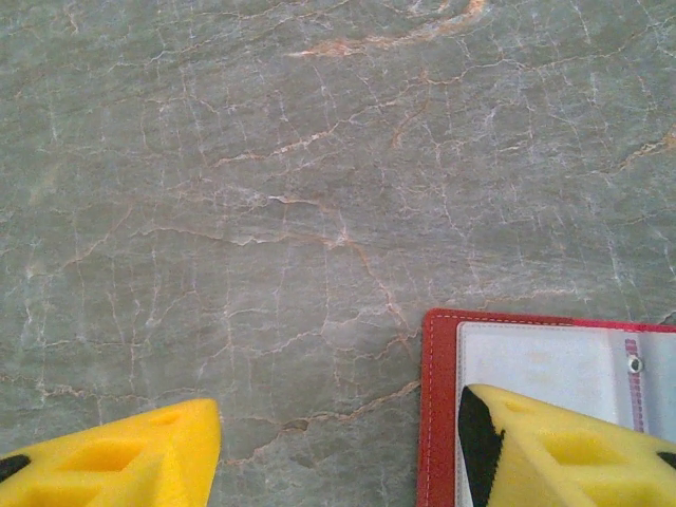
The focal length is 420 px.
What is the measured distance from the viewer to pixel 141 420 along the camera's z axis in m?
0.078

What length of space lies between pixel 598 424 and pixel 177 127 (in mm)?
210

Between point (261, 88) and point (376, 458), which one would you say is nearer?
point (376, 458)

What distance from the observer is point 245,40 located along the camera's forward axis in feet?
0.719

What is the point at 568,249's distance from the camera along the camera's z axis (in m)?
0.175

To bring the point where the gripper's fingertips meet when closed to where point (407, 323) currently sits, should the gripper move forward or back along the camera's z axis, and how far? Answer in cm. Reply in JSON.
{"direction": "forward", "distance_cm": 8.2}

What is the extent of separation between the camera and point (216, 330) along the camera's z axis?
0.606 ft

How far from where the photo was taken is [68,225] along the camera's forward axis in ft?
0.674

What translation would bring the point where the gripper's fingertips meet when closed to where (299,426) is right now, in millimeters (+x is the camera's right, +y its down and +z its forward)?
(-15, 36, 78)

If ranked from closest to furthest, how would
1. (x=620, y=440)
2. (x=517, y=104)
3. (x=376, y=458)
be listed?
(x=620, y=440) < (x=376, y=458) < (x=517, y=104)

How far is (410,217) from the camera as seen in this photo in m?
0.187

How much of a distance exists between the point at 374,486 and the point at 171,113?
0.199 m

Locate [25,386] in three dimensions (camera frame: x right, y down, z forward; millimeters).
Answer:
(-141, 60, 189)

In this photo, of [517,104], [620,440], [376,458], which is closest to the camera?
[620,440]

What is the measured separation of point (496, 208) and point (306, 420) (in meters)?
0.122

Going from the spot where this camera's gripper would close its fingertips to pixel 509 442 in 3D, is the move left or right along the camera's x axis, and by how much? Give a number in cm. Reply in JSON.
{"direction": "right", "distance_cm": 2.8}

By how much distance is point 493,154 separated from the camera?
0.189m

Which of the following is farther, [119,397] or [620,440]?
[119,397]

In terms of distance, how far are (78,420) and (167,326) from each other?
2.20 inches

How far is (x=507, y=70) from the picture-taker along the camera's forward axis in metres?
0.198

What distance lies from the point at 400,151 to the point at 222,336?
0.385 feet

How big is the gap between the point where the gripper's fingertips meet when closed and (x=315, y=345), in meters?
0.085

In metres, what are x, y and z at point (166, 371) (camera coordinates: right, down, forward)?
(-0.074, 0.052, 0.183)

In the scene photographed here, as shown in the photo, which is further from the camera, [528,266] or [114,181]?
[114,181]

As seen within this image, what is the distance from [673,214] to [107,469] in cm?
21.6

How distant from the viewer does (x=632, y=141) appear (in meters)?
0.183

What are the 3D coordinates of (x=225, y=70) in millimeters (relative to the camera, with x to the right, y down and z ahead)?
(-56, -96, 216)
